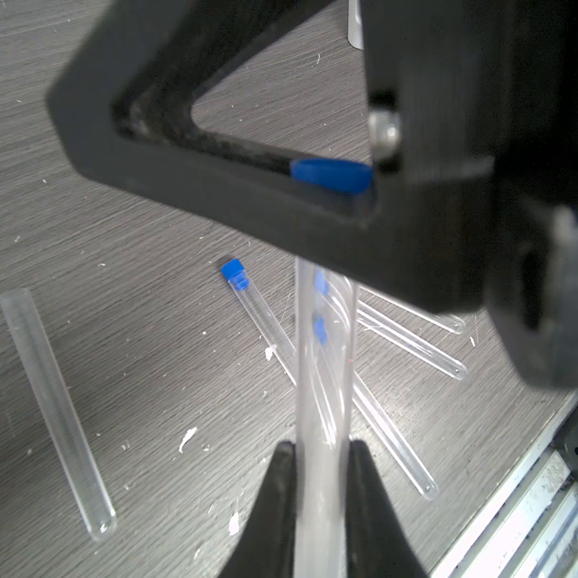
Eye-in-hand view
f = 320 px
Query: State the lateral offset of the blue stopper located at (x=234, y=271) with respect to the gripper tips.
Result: Left: 5.7 centimetres
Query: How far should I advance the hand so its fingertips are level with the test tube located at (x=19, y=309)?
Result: 10.8 centimetres
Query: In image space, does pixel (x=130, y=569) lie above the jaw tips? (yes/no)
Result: No
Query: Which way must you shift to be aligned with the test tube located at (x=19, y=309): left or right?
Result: Left
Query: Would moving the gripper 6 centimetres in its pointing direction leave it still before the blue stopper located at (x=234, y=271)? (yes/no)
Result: Yes
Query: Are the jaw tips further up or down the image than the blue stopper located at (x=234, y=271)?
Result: Down
